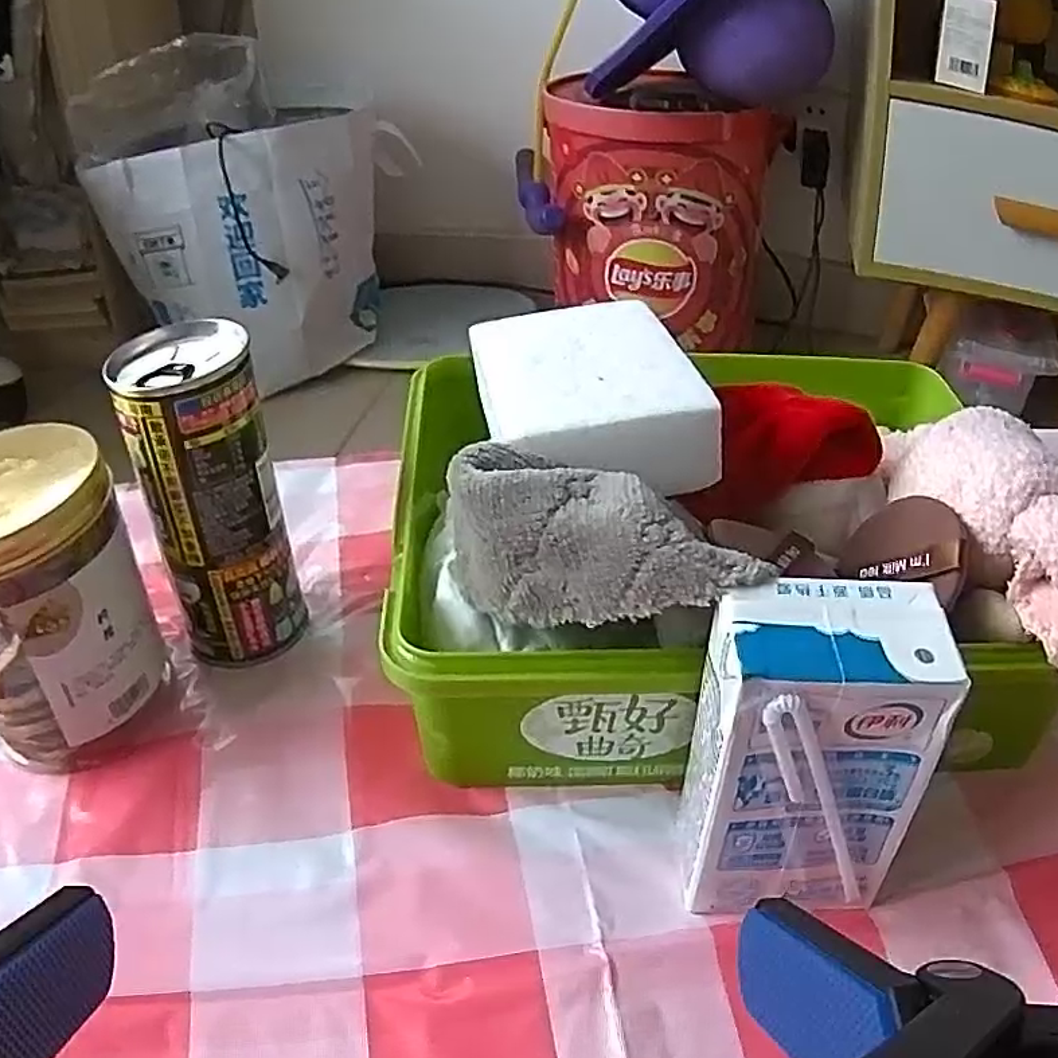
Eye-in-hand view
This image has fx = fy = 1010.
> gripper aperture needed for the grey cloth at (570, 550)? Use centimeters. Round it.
Roughly 4 cm
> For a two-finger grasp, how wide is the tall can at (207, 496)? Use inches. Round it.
Roughly 2 in
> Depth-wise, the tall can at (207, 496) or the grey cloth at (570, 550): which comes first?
The grey cloth
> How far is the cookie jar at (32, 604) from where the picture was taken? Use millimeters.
Roughly 316 mm
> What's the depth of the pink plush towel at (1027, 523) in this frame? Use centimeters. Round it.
Roughly 27 cm
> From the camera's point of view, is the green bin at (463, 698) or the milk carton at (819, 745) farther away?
The green bin
